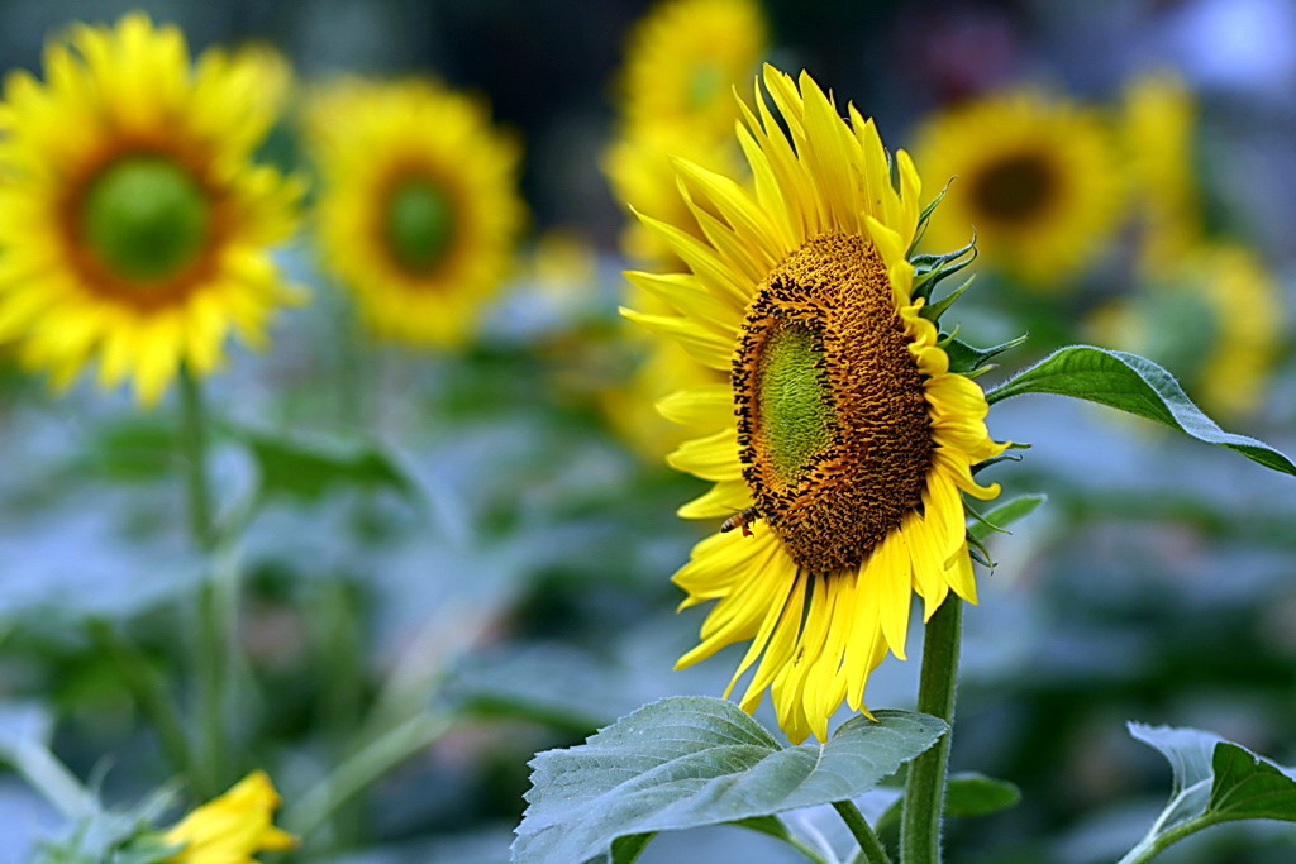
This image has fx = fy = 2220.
Of the sunflower leaf at 320,467 and the brown seed disc at 830,406, which lies nearer to the camera?

brown seed disc

Report the depth value at the sunflower at 816,409. Measure in inches. Leave out the unit.

30.4

What is the true 3D distance from the sunflower leaf at 320,467 to the brown seed disc at 830,406 in inches? Leave out the unit.

16.5

Checking: how far is the sunflower stem at 208,595 from my camera right now in inches? Leave out the unit.

43.3

